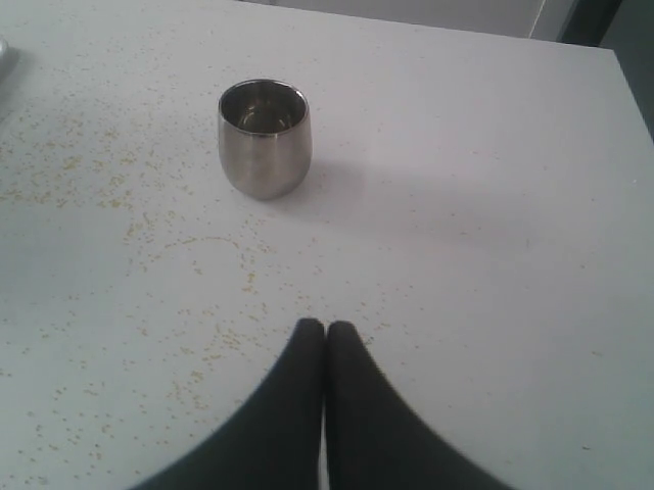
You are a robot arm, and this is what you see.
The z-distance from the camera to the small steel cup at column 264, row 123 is 407 mm.
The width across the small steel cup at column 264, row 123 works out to 69 mm.
